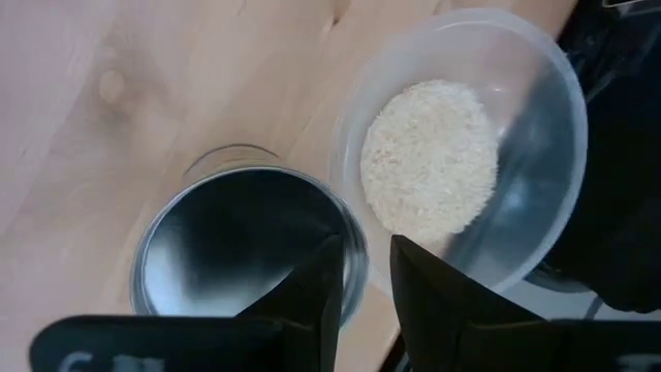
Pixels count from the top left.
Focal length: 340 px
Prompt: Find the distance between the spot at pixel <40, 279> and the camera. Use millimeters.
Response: 163

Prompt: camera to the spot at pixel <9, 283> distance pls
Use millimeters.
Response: 160

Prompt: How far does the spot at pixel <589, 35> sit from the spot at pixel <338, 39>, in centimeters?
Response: 18.1

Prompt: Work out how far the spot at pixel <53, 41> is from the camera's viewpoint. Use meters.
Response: 0.146

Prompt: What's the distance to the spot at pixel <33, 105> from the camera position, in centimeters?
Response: 14.9

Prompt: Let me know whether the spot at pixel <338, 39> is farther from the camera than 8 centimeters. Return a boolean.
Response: True

